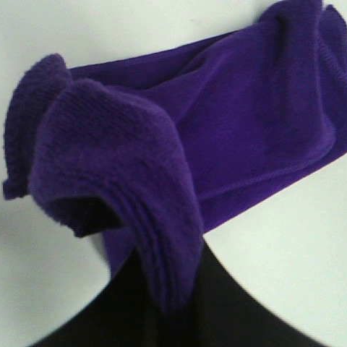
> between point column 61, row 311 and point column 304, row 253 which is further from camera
point column 304, row 253
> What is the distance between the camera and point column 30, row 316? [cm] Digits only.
21.0
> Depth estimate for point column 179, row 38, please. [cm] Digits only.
23.0
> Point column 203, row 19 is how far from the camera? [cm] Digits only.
23.2
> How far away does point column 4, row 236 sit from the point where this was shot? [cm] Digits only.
20.7
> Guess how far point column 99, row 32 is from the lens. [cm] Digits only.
21.7
